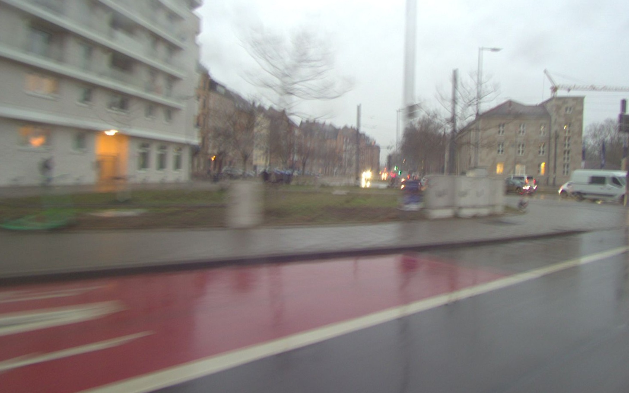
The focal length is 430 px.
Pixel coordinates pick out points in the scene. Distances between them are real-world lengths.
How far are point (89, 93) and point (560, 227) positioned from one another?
97.2 feet

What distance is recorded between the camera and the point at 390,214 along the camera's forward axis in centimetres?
1424

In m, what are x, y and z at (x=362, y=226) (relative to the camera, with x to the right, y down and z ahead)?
(1.25, 0.75, 11.17)

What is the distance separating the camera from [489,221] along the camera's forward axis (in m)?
13.5

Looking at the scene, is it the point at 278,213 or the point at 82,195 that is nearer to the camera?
the point at 278,213

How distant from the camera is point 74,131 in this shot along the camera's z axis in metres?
29.4

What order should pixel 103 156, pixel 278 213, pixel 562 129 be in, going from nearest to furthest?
pixel 278 213, pixel 103 156, pixel 562 129

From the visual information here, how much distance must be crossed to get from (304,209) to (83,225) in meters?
7.55

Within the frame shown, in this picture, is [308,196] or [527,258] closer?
[527,258]

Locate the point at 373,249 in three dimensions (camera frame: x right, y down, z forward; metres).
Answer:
(1.22, 1.05, 8.81)

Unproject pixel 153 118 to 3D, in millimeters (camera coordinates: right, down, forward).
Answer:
(-13830, -6471, 37120)

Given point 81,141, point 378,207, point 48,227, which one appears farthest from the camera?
point 81,141

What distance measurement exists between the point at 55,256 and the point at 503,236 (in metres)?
9.63

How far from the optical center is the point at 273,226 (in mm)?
10849

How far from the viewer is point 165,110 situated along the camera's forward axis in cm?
3968

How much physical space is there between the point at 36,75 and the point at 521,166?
75815 mm

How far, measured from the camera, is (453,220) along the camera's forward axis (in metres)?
13.3

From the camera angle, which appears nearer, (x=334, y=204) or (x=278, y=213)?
(x=278, y=213)

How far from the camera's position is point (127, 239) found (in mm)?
8713

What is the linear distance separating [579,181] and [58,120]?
38816 millimetres

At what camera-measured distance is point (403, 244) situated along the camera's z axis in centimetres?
924

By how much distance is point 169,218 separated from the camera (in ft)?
39.3

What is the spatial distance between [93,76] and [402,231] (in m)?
26.4
